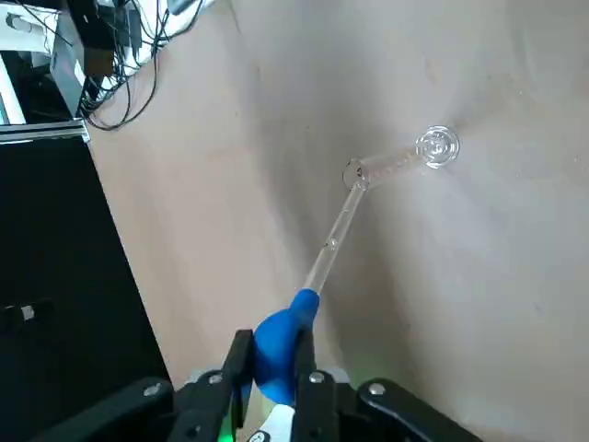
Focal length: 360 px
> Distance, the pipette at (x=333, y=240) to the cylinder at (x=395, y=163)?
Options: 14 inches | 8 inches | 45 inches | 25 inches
8 inches
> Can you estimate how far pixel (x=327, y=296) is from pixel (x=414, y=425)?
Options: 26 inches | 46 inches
26 inches
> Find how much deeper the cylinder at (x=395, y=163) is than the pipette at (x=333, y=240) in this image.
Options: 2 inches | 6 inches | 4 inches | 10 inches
6 inches
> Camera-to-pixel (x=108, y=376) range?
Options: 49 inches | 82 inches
49 inches
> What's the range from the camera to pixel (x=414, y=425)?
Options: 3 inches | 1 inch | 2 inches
3 inches
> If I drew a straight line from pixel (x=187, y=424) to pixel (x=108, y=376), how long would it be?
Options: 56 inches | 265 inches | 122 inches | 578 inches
56 inches
